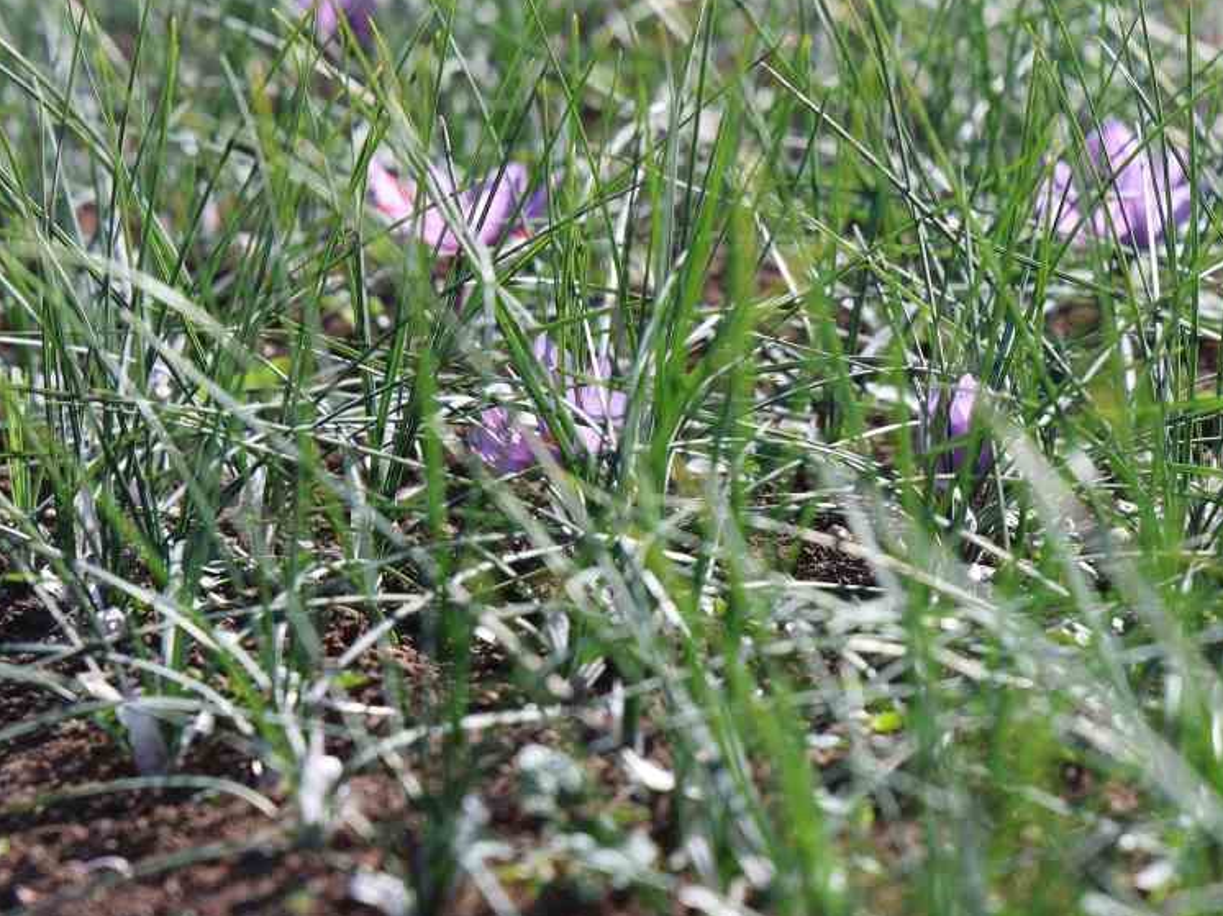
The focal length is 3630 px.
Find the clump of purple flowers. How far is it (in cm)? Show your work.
Pixel: (456, 207)
Edges: (371, 199), (543, 212)
Apparent size = √((543 - 371)² + (212 - 199)²) = 172 px
Real size ≈ 6.0 cm
Depth = focal length × real size / apparent size = 3630 × 6.0 / 172 = 126.6 cm
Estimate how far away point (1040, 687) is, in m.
1.08
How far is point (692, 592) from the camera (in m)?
1.14
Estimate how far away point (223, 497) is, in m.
1.21
